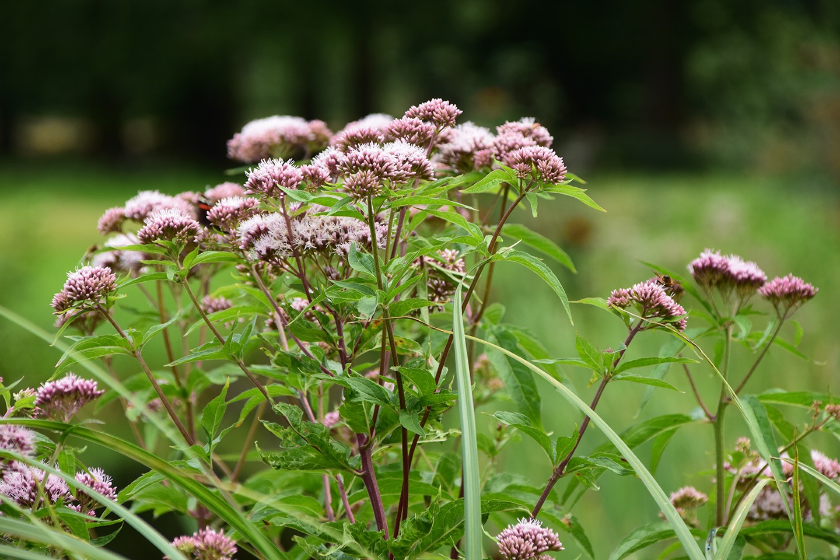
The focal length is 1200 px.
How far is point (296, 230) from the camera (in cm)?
70.7
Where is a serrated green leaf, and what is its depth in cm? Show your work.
Position in the image: (652, 362)
Edges: (616, 368), (696, 360)
Size in the image = sqrt((696 - 616)^2 + (368 - 360)^2) = 80 px
True size ≈ 4.8 cm
Distance = focal length * true size / size in the image = 1200 * 4.8 / 80 = 72.0 cm
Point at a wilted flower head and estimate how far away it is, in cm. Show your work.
Position in the image: (278, 139)
Edges: (227, 145), (330, 132)
Size in the image = sqrt((330 - 227)^2 + (145 - 132)^2) = 104 px
True size ≈ 7.7 cm
Distance = focal length * true size / size in the image = 1200 * 7.7 / 104 = 88.8 cm
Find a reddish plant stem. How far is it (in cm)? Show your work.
Position in the image: (371, 483)
Edges: (360, 433), (385, 539)
Size in the image = sqrt((385 - 360)^2 + (539 - 433)^2) = 109 px
True size ≈ 6.5 cm
Distance = focal length * true size / size in the image = 1200 * 6.5 / 109 = 71.6 cm
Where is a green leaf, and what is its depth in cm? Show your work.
Position in the image: (515, 376)
Edges: (493, 329), (539, 426)
Size in the image = sqrt((539 - 493)^2 + (426 - 329)^2) = 107 px
True size ≈ 7.2 cm
Distance = focal length * true size / size in the image = 1200 * 7.2 / 107 = 80.7 cm
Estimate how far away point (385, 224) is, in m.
0.74
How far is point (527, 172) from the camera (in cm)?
71.0
